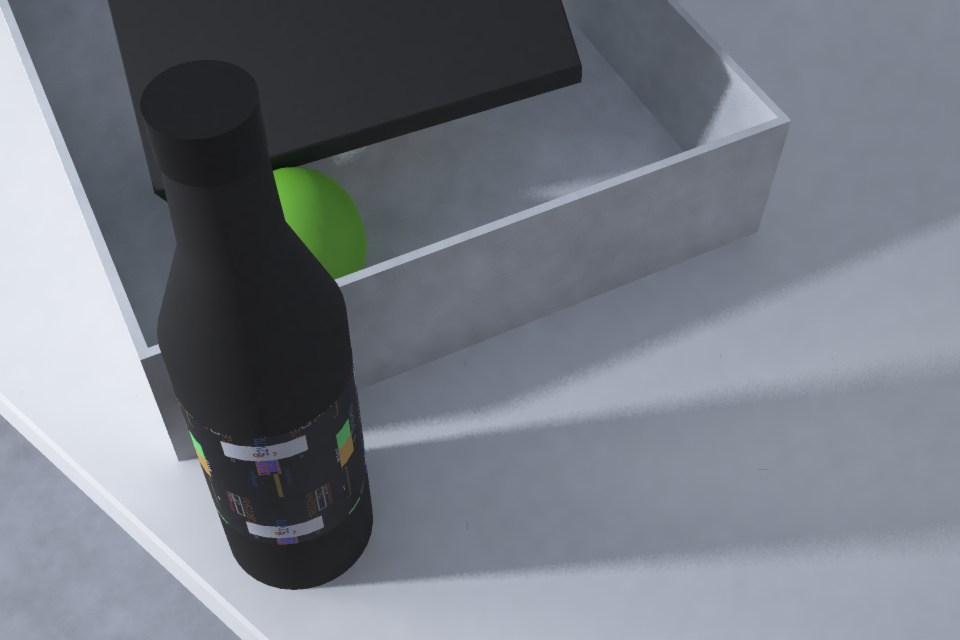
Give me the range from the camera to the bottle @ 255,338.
340 millimeters

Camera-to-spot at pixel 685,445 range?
504 millimeters

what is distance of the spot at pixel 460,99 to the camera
507 millimeters

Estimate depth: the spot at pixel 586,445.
503 millimeters

